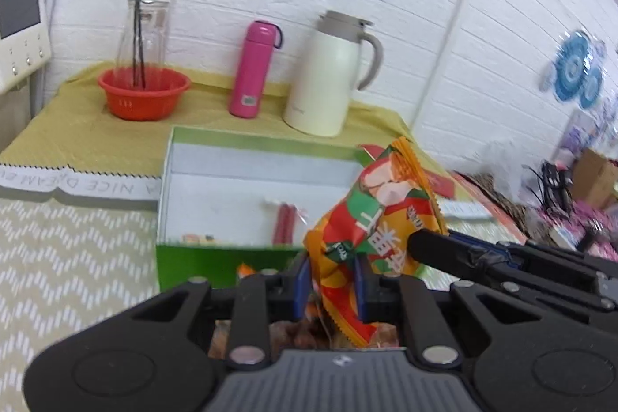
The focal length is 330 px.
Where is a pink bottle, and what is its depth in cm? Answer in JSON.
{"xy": [252, 69], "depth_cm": 60.6}
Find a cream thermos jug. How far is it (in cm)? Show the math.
Location: (331, 80)
Edge pixels: (298, 58), (360, 89)
Apparent size = √((360 - 298)² + (89 - 58)²) = 69 px
Real size ≈ 14.6 cm
Distance = focal length · real size / apparent size = 330 · 14.6 / 69 = 69.8 cm
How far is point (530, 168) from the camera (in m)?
1.03
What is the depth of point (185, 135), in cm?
37.5
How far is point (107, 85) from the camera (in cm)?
42.5
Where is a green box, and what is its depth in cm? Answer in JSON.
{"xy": [190, 266], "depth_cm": 22.9}
